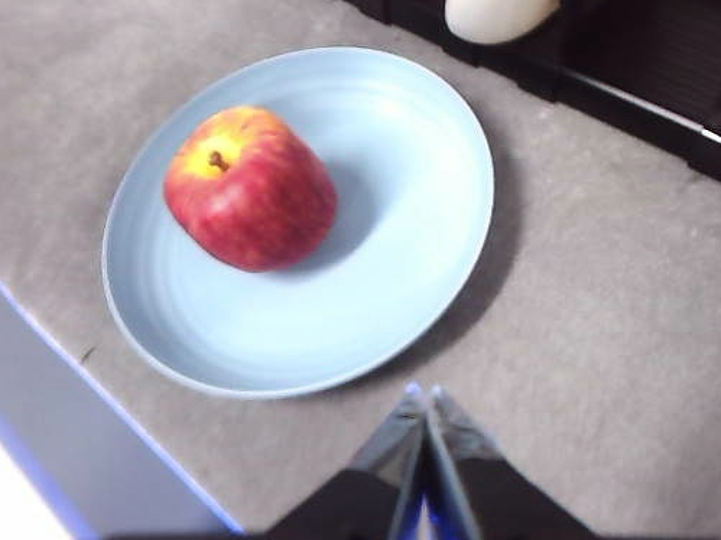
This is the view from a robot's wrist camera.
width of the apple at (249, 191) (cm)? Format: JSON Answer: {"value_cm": 7.5}
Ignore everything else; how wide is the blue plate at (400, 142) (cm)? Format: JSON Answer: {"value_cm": 19.6}
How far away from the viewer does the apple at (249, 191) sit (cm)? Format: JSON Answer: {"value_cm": 27.7}
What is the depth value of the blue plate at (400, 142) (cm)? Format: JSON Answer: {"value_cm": 34.9}
